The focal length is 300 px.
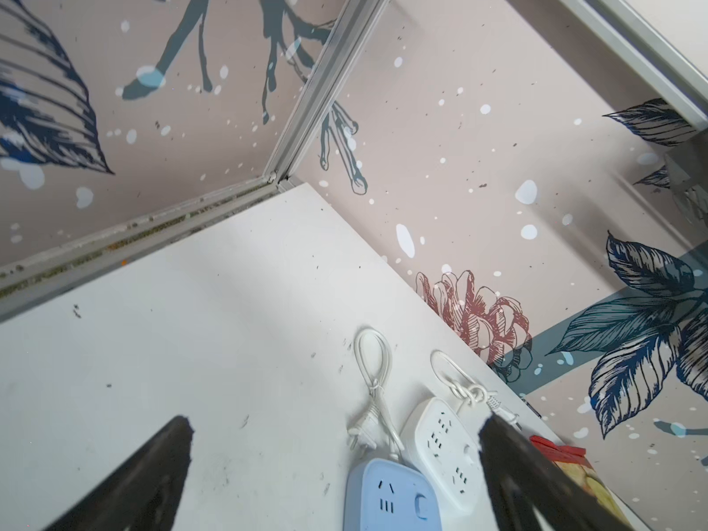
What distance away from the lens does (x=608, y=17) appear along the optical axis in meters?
0.34

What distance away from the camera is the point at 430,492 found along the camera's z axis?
31.8 centimetres

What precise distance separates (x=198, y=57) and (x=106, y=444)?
326 millimetres

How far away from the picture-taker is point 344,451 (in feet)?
1.04

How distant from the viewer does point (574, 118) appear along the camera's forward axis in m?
0.42

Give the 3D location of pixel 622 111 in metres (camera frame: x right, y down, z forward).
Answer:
(0.342, -0.185, 0.403)

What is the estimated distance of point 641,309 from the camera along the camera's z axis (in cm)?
49.2

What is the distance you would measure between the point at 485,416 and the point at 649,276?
309 mm

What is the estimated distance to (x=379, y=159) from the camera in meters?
0.53

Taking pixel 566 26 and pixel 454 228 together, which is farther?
pixel 454 228

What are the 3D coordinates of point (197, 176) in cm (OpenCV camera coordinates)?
(-22.8, -12.1, 41.5)

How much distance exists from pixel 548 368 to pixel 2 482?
0.71m

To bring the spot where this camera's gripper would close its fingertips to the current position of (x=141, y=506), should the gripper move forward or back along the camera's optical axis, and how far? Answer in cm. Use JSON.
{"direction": "back", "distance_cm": 2.5}

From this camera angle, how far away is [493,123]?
0.45 meters

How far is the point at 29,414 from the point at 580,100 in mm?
641

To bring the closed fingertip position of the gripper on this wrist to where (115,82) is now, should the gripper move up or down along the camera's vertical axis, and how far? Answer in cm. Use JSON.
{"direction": "up", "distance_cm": 19.2}

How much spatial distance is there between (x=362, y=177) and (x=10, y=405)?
0.50m

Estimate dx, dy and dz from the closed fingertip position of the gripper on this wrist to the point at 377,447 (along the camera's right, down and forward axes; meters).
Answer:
(0.033, 0.142, 0.248)

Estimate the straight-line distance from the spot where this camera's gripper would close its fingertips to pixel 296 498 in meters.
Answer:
0.23

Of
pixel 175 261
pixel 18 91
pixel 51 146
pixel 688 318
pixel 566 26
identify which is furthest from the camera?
pixel 688 318

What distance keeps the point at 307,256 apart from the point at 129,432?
288 millimetres

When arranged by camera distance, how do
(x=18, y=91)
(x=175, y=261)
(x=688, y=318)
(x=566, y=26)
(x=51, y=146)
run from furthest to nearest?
(x=688, y=318) > (x=566, y=26) > (x=175, y=261) > (x=51, y=146) > (x=18, y=91)

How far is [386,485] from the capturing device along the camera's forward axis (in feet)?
0.96

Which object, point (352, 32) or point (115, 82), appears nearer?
point (115, 82)

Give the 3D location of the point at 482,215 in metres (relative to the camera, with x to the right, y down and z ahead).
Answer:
(0.211, -0.079, 0.514)

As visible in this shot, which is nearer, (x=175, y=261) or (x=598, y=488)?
(x=175, y=261)

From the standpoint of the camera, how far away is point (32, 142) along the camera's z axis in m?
0.21
